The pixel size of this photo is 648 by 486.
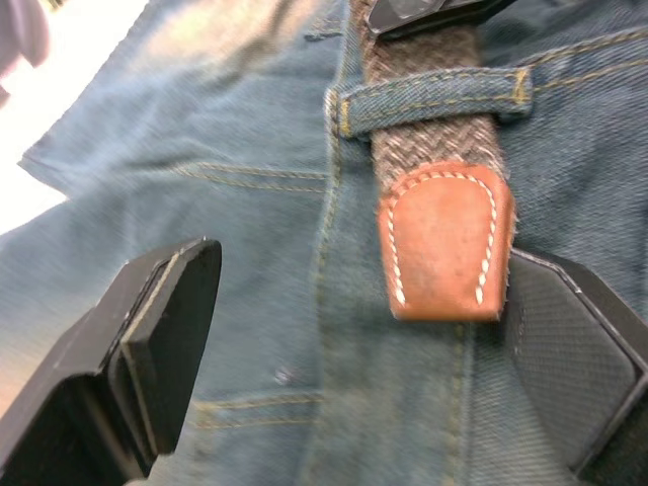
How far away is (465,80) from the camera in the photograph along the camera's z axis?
9.7cm

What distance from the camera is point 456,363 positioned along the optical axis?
0.088 m

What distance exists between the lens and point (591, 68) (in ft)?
0.324

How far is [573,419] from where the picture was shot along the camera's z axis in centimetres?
6.2

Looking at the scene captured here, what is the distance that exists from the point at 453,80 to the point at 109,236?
0.123 meters

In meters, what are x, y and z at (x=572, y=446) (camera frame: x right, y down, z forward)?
(0.039, 0.032, 0.062)

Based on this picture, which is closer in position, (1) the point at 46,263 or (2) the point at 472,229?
(2) the point at 472,229

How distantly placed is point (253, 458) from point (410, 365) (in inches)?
1.95

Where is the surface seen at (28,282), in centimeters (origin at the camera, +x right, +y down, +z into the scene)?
(-11.0, 1.5, 14.8)

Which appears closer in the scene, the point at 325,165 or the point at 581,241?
the point at 581,241

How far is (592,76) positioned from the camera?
0.098 meters

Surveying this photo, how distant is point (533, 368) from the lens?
0.072 m

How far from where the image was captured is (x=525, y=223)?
0.308 ft

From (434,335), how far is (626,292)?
0.140 feet

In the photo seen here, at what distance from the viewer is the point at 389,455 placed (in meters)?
0.091

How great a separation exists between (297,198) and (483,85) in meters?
0.061

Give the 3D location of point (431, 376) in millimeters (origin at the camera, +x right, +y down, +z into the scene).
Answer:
(25, 31, 91)

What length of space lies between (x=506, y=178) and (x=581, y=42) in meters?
0.042

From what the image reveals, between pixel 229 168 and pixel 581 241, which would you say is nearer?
pixel 581 241

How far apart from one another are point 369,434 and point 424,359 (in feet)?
0.074

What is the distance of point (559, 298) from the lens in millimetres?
66
